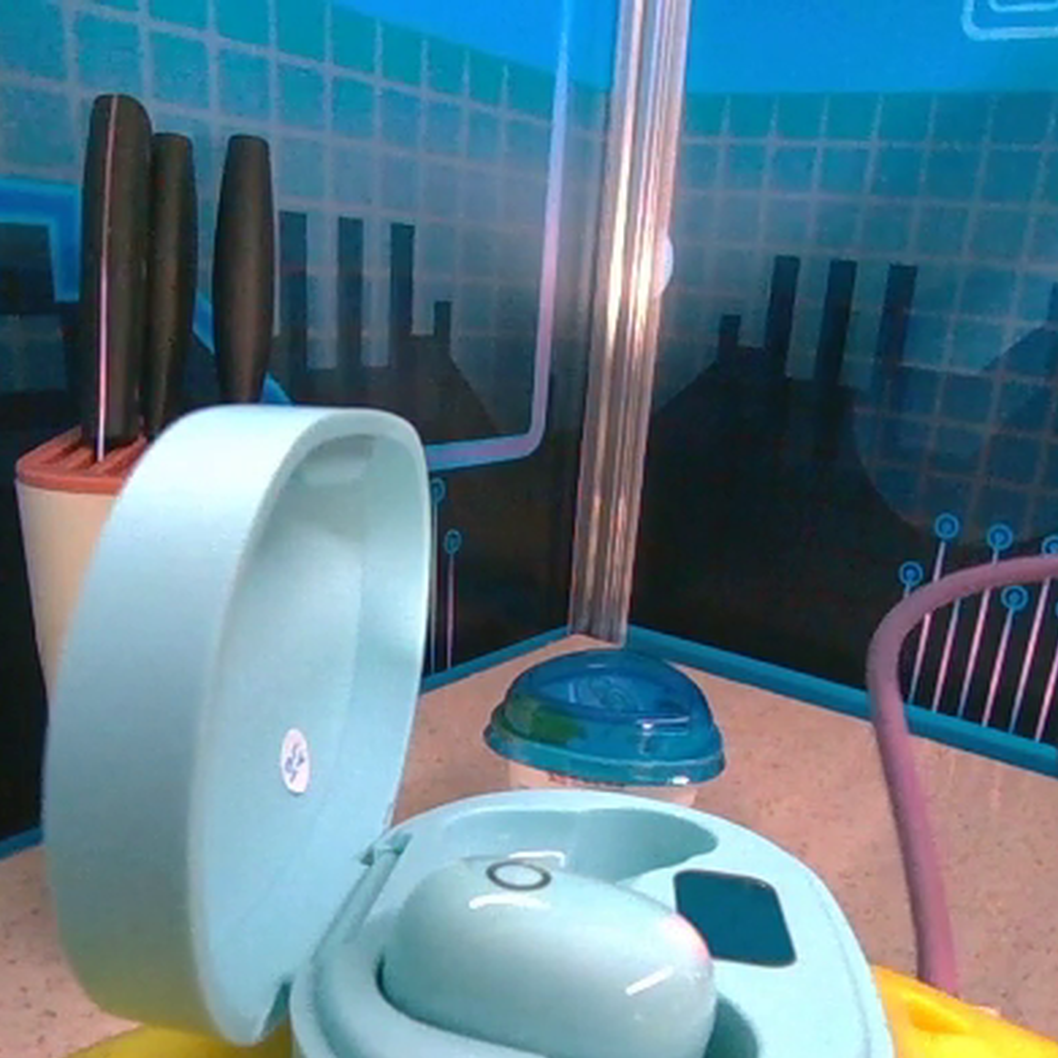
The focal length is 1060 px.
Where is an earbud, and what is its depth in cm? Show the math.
Location: (527, 956)
Opposite edges: (401, 910), (712, 1023)
Size in the image = √((712 − 401)² + (1023 − 910)²) = 331 px
Actual size ≈ 2.0 cm
Distance from the camera = focal length × actual size ÷ size in the image = 1060 × 2.0 ÷ 331 = 6.4 cm
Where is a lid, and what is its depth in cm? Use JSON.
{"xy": [202, 720], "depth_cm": 4.9}
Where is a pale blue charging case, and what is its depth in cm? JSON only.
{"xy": [231, 869], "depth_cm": 6.3}
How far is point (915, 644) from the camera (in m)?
0.772
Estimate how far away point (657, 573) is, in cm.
88.8
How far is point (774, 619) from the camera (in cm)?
83.7
